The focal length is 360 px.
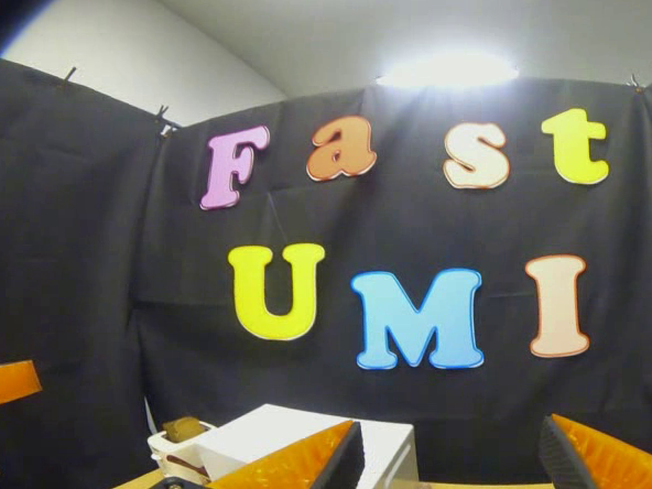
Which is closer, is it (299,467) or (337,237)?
(299,467)

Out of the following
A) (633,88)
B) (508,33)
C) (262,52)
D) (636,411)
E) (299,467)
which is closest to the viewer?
(299,467)

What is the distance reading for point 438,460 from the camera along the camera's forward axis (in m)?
0.757

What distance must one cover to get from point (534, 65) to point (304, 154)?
8.376 feet

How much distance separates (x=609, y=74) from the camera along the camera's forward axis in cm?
200.3

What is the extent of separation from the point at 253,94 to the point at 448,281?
9.873 feet

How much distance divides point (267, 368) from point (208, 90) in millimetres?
2685

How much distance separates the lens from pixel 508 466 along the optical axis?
670 mm

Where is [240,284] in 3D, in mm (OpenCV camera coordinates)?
(-276, 134, 1093)

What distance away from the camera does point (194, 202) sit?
121.1 cm

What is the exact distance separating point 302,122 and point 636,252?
1.145m

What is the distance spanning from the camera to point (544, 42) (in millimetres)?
1995

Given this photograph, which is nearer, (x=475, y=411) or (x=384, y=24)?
(x=475, y=411)

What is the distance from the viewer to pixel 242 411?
40.18 inches

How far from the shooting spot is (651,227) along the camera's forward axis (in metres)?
0.626

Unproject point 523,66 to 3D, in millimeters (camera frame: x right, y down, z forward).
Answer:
(1521, -1846, 2372)

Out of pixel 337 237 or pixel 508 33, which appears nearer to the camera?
pixel 337 237

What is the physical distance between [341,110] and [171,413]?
1.323 m

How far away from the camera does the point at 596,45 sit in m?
1.774

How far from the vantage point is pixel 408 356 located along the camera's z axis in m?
0.857

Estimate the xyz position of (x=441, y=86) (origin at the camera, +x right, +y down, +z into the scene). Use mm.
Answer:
(335, -613, 1036)

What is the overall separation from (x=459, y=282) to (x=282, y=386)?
0.626 metres

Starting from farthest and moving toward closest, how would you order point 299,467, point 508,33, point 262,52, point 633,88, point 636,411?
1. point 262,52
2. point 508,33
3. point 633,88
4. point 636,411
5. point 299,467
